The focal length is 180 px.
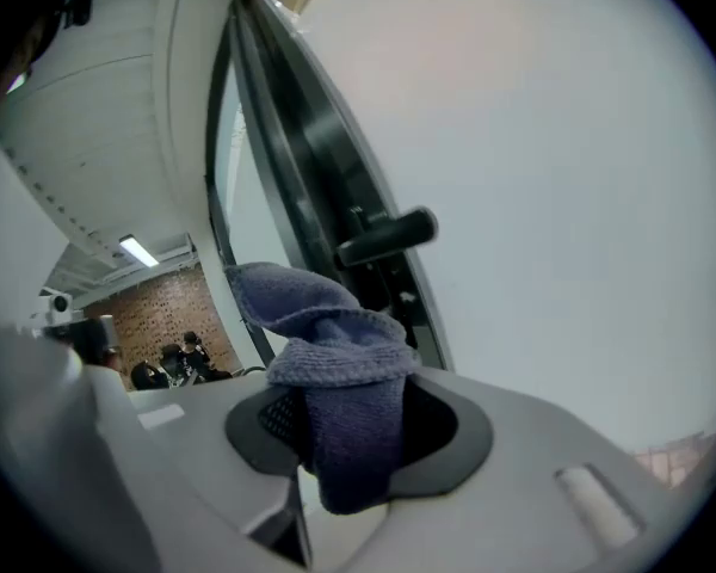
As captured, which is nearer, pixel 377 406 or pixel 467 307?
pixel 377 406

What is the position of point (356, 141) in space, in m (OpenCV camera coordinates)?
(-0.003, -0.177, 0.179)

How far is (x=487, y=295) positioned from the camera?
0.157 m

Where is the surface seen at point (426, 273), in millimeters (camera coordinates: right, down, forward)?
(79, -14, 196)

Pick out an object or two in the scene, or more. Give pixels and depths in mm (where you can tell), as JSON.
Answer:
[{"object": "cloth", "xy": [337, 369], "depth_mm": 72}, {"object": "handle", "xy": [390, 236]}]

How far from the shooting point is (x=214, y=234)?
81.59 inches

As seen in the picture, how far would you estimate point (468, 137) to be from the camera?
0.366 ft

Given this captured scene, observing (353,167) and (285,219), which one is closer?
(353,167)

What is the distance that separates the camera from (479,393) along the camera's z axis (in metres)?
0.065

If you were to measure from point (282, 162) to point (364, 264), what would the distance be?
208 millimetres

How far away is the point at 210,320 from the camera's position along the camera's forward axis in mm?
2823

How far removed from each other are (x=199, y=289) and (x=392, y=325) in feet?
13.299

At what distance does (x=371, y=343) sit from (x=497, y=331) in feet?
0.525

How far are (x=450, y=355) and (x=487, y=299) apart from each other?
0.090 m

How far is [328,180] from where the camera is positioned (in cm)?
21.9

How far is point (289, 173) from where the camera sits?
0.229 meters

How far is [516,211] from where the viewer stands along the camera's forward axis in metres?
0.113

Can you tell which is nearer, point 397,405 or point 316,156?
point 397,405
